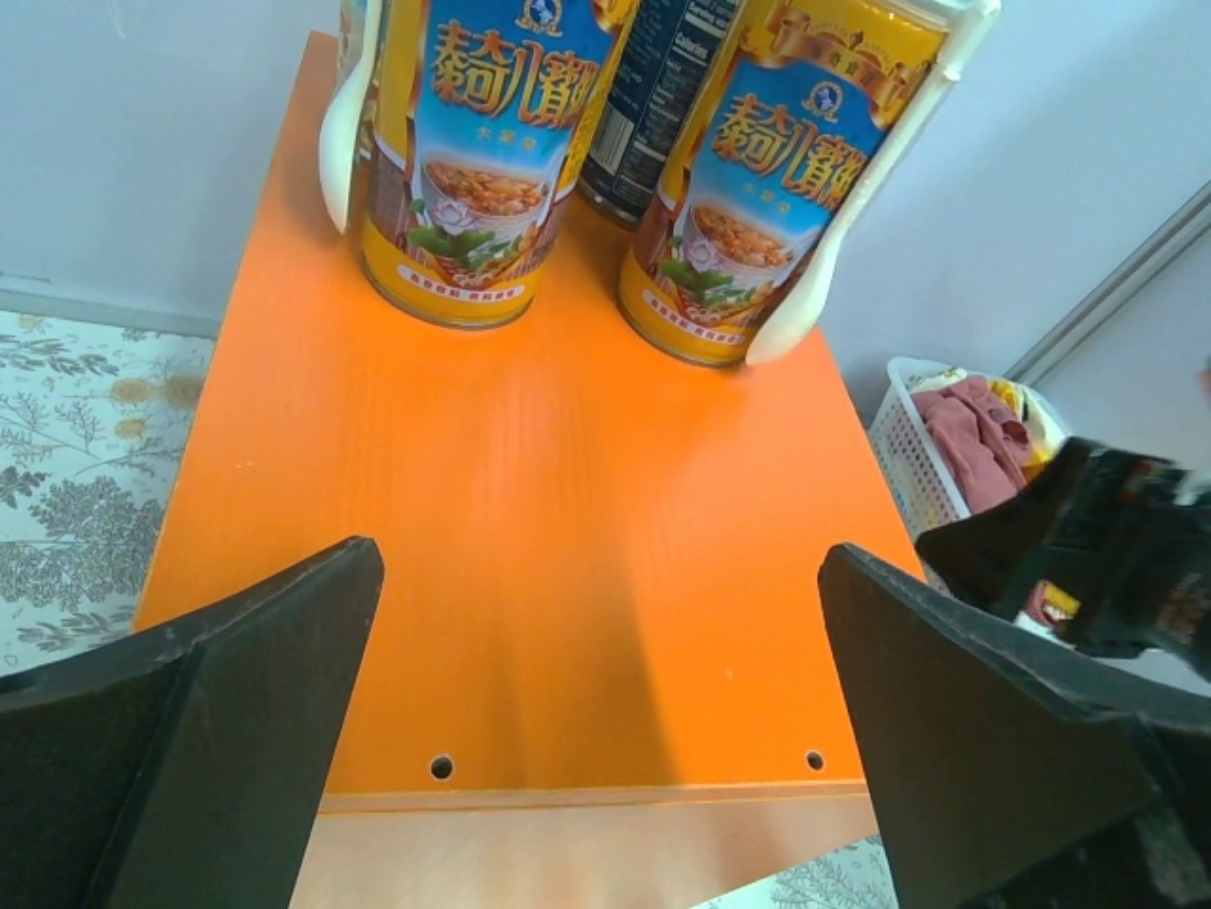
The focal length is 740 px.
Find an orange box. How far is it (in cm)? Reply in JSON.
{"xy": [602, 519], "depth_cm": 22.4}
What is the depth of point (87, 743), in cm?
7.0
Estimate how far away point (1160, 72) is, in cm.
62.6
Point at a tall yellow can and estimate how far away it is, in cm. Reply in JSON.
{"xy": [814, 76], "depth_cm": 20.5}
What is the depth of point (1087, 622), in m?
0.334
